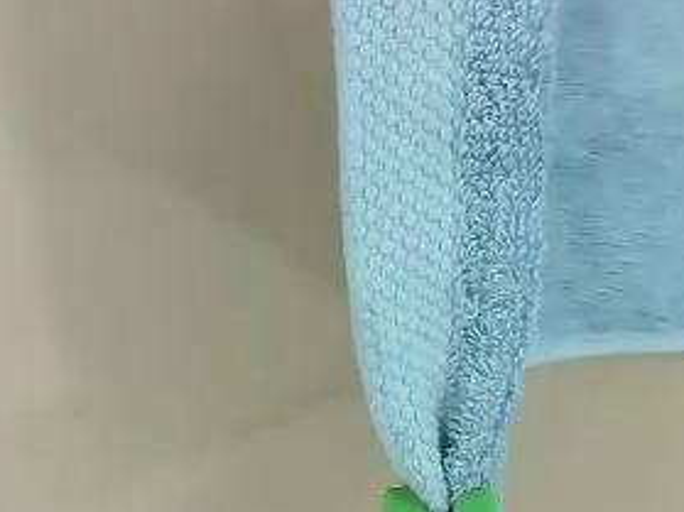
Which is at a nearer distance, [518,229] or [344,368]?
[518,229]

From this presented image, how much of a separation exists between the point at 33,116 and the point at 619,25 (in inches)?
6.15

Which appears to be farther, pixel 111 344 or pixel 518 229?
pixel 111 344

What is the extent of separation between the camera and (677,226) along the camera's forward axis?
0.24 metres

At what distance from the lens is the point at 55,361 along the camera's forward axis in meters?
0.24

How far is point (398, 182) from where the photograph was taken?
13.0 centimetres

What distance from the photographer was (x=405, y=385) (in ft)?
0.44

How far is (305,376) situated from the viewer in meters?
0.25

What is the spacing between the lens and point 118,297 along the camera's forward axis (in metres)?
0.24

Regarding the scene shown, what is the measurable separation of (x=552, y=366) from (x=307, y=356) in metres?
0.07

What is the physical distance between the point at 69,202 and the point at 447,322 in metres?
0.14

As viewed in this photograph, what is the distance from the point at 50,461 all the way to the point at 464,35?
0.19 meters

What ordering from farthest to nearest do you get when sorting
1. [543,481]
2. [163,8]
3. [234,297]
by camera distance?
[543,481], [234,297], [163,8]

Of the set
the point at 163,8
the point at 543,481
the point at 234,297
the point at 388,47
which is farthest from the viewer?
the point at 543,481

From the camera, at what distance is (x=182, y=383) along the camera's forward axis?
248 mm

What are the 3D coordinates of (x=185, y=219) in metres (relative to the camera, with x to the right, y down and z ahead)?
(-0.042, -0.010, 0.235)

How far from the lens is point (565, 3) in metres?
0.22

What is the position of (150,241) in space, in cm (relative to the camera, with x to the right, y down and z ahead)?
(-5.1, -0.4, 23.6)

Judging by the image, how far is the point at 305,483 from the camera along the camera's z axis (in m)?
0.26

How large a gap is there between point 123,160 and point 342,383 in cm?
8.7

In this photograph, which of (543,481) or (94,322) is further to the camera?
(543,481)

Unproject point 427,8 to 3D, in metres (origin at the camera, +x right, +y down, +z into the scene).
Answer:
(0.012, -0.036, 0.125)

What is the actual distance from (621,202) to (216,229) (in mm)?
111
